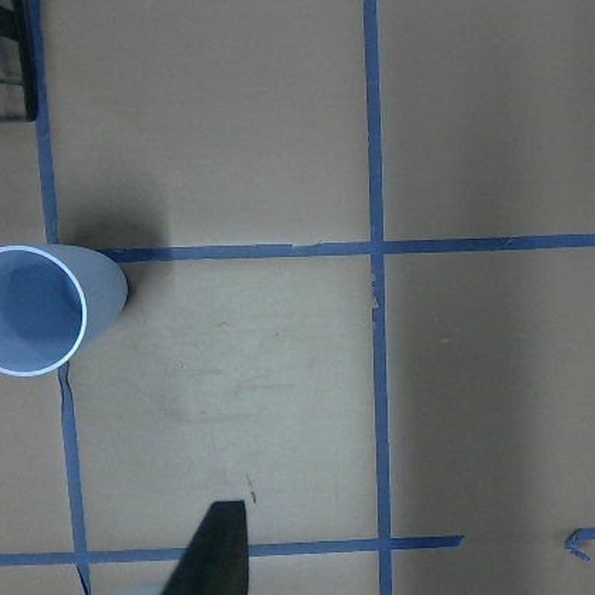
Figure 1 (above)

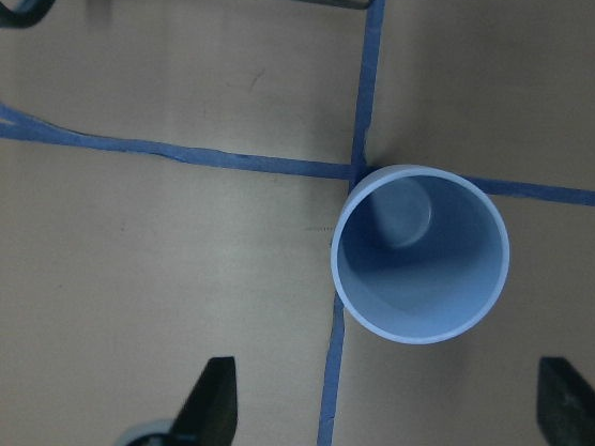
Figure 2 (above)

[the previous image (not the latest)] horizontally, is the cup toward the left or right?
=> left
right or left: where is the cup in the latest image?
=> right
